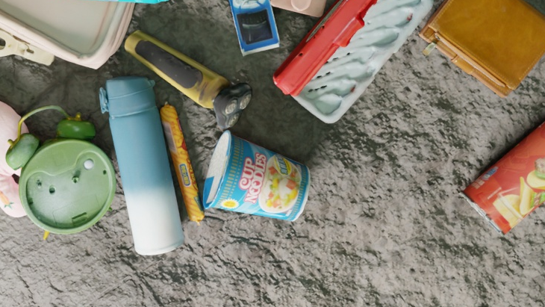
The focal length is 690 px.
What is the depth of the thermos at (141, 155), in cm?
84.7
